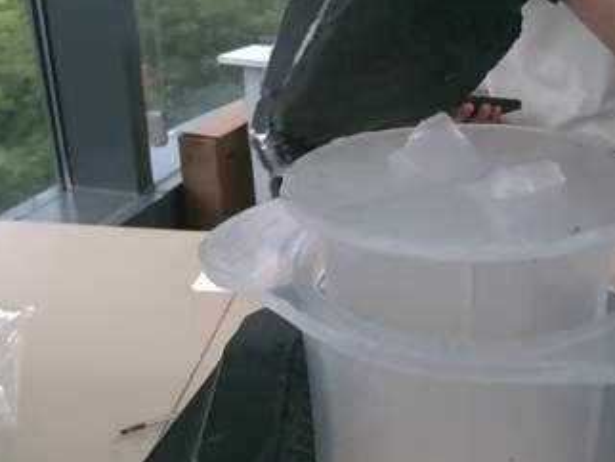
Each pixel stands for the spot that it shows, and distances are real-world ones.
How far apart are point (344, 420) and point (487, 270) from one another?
0.02 metres

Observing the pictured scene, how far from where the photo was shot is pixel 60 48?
108.3cm

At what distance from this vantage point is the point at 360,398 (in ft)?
0.24

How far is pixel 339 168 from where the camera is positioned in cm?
8.1

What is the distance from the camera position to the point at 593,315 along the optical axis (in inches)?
2.86

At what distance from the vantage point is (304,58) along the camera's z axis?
8.2 cm

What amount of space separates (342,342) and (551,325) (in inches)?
0.78

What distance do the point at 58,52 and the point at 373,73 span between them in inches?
42.44

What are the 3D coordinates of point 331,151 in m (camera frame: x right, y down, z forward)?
(0.003, -0.008, 0.081)

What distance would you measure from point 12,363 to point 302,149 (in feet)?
0.97

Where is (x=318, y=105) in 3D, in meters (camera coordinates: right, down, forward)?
(0.001, -0.013, 0.084)

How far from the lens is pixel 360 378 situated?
74 mm

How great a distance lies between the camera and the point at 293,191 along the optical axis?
78mm

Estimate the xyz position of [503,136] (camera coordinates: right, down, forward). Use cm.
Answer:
(2.2, -1.1, 8.6)

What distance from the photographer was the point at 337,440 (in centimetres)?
7.9

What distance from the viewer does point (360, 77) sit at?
0.09m

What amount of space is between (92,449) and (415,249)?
34.1 centimetres

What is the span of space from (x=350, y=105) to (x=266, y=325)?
0.03m
